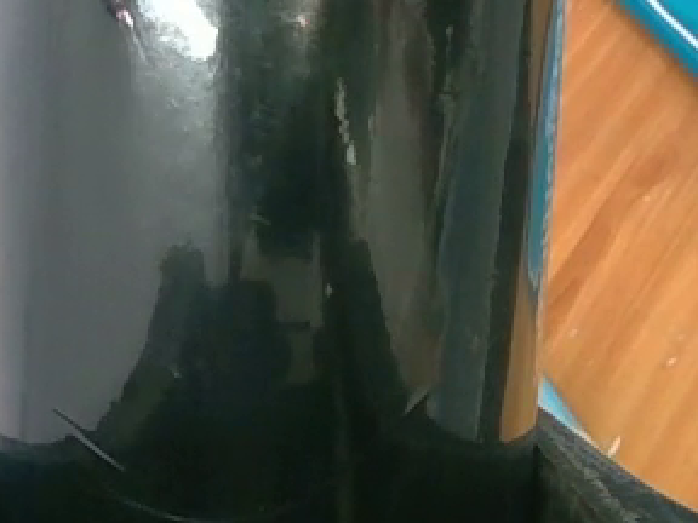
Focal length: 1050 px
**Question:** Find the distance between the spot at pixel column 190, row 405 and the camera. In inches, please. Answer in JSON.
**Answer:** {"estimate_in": 3.9}

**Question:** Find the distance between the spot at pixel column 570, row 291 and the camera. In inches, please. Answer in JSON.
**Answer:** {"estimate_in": 16.7}

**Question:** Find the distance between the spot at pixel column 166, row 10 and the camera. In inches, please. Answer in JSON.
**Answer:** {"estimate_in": 3.8}

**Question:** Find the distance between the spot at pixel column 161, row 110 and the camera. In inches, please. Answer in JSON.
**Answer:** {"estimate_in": 3.8}

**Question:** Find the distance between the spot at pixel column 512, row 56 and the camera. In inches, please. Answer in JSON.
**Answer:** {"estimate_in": 4.2}

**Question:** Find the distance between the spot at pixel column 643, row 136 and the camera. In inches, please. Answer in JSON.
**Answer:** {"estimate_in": 18.1}

